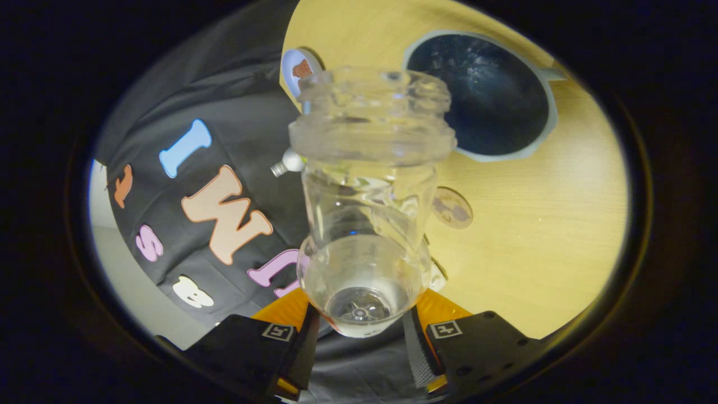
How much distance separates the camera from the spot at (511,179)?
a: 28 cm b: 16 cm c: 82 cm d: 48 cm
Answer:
b
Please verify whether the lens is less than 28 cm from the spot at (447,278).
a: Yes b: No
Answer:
b
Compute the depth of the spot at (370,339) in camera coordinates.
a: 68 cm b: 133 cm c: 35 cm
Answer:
a
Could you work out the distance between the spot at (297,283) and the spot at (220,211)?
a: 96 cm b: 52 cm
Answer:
b
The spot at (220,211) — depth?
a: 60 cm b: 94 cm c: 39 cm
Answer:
a
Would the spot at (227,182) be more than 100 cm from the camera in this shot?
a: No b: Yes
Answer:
a
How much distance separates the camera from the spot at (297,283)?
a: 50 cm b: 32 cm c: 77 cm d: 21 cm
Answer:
c
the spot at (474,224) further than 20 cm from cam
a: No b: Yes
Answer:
b
